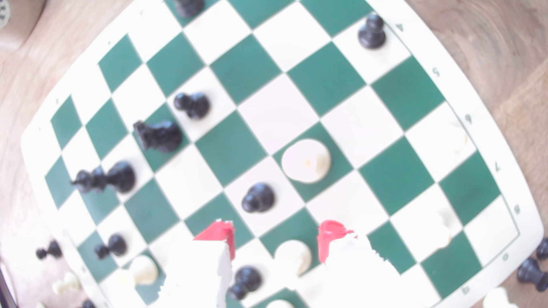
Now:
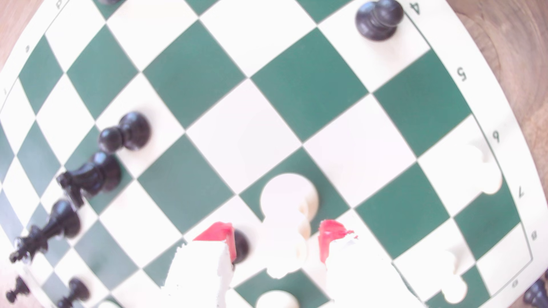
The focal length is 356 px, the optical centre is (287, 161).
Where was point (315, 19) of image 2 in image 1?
[330, 35]
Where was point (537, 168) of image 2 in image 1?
[511, 148]
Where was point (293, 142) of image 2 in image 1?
[313, 118]
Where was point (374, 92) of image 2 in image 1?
[371, 84]
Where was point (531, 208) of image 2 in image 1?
[509, 182]
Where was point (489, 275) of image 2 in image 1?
[477, 243]
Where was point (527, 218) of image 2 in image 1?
[507, 191]
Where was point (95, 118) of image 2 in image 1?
[166, 97]
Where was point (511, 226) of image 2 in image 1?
[492, 197]
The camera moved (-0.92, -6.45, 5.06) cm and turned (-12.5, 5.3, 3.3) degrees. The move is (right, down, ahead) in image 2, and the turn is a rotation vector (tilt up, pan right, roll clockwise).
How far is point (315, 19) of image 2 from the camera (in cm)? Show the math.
In image 1: (330, 35)
Lens distortion: too large to triangulate
Depth ≈ 14.1 cm
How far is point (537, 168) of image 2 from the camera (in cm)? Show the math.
In image 1: (511, 148)
Lens distortion: too large to triangulate
Depth ≈ 15.0 cm
